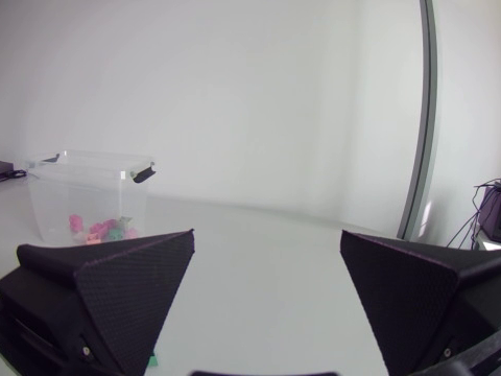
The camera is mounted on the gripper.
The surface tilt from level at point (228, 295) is 0 degrees.
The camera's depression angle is 14 degrees.
